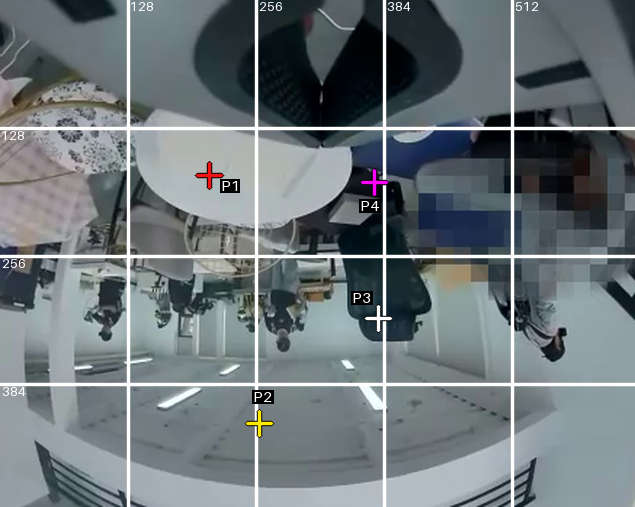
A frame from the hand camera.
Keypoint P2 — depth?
Keypoint P2 lies at roughly 9.3 feet from the camera.
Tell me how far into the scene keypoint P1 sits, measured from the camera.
The distance between the lens and keypoint P1 is 1.2 feet.
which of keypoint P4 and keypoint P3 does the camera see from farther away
When keypoint P4 and keypoint P3 are compared by camera distance, the farther is keypoint P3.
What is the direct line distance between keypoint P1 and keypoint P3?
The direct distance between keypoint P1 and keypoint P3 works out to 3.9 feet.
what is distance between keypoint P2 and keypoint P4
As the crow flies, keypoint P2 to keypoint P4 is 12.0 feet.
